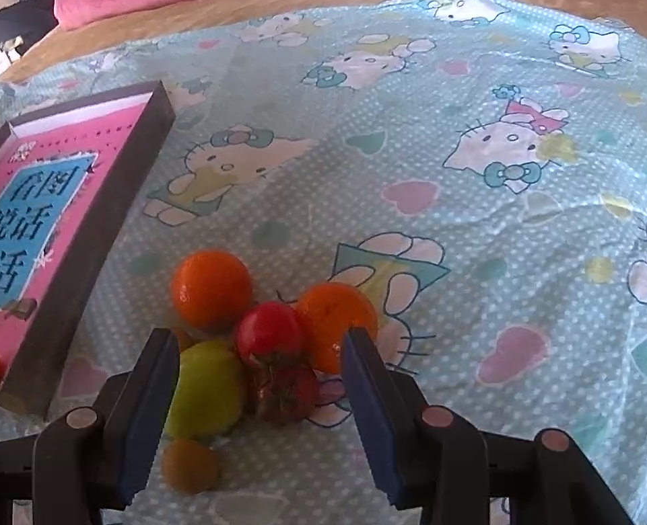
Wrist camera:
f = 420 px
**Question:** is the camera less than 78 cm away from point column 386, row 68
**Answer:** yes

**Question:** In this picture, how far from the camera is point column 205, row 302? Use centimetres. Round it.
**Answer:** 20

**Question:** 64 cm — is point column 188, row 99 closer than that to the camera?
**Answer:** yes

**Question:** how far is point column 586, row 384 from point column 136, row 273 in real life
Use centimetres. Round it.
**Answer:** 26

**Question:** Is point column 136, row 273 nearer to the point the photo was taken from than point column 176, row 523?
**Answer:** no

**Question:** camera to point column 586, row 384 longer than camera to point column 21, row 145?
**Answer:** no

